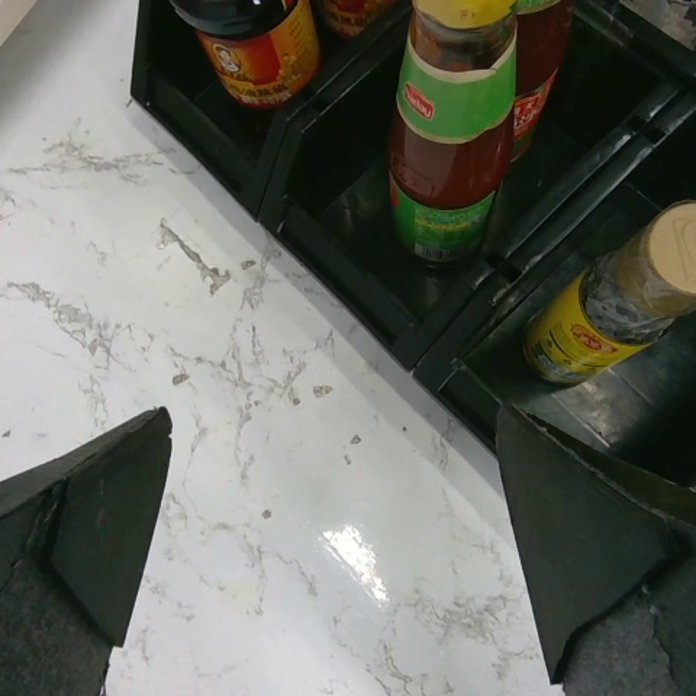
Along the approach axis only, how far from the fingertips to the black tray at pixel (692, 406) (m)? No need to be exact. About 0.08m.
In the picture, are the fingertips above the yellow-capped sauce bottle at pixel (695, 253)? No.
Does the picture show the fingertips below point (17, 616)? No.
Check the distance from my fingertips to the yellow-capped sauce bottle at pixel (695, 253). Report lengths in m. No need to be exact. About 0.11m.
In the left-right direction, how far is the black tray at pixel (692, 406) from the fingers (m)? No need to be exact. Right by 0.18m.
